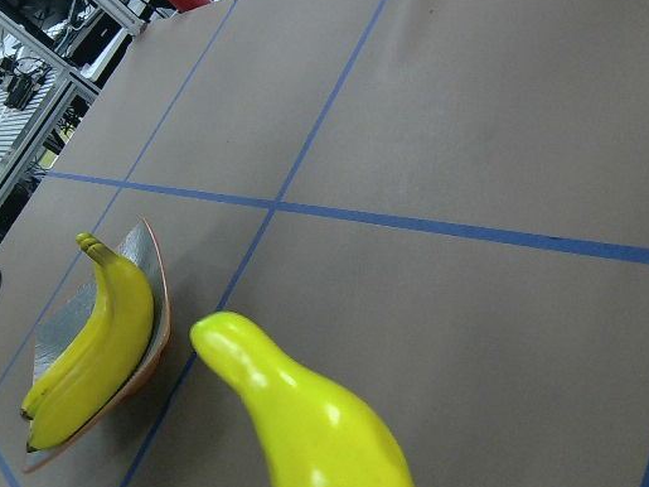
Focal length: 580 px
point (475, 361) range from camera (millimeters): 385
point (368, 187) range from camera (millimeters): 536
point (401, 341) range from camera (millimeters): 430
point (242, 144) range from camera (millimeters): 728
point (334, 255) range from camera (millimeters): 519
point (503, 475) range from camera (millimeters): 341
